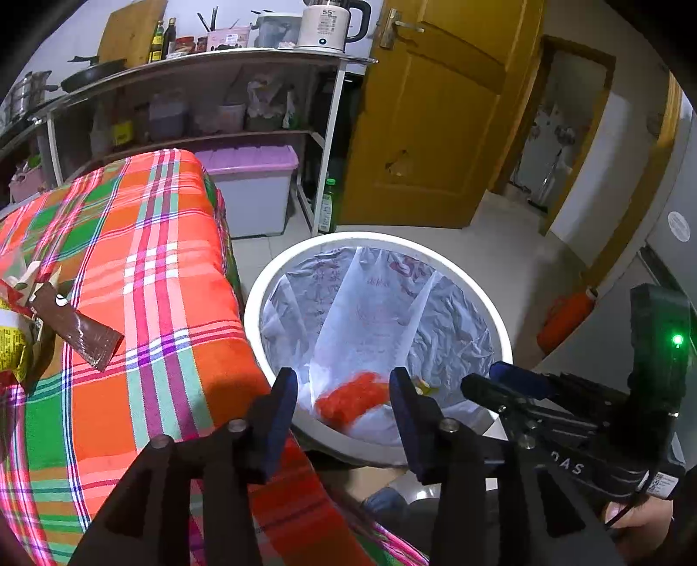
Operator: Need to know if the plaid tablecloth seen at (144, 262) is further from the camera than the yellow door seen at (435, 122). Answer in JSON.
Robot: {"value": false}
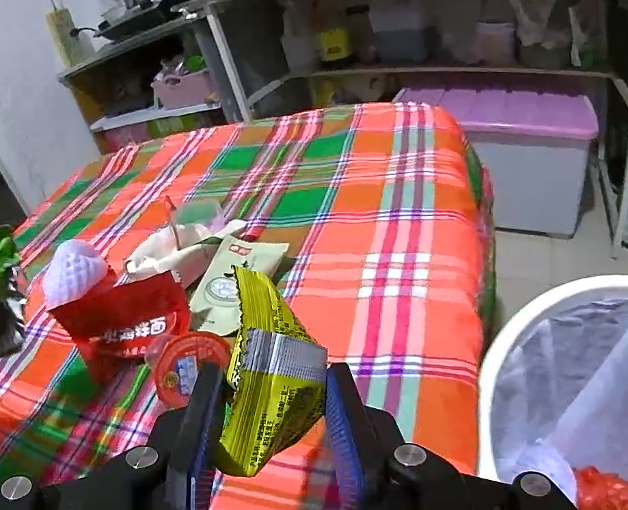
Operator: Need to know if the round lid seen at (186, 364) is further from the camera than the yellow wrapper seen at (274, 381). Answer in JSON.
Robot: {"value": true}
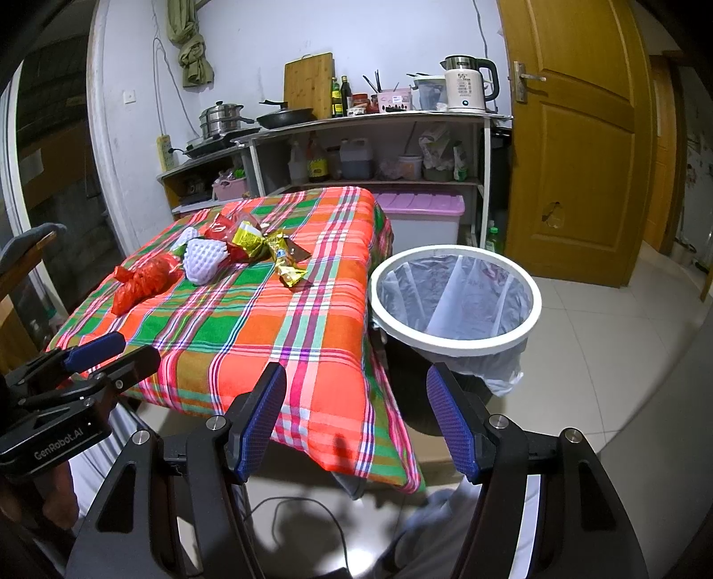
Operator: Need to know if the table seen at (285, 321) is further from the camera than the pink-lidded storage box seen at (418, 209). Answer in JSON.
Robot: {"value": false}
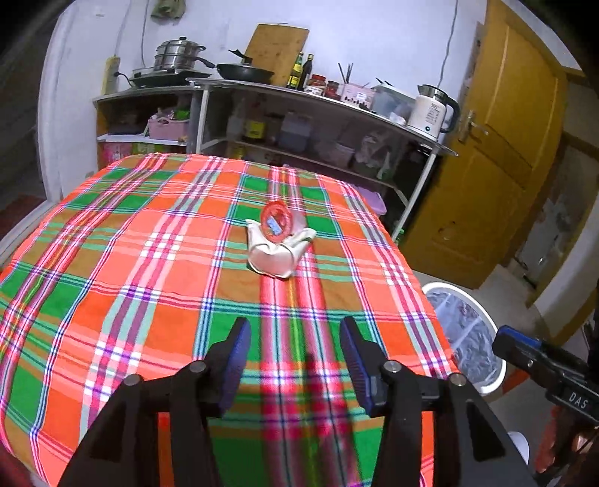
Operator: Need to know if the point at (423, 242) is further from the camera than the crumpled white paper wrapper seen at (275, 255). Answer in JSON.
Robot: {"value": true}
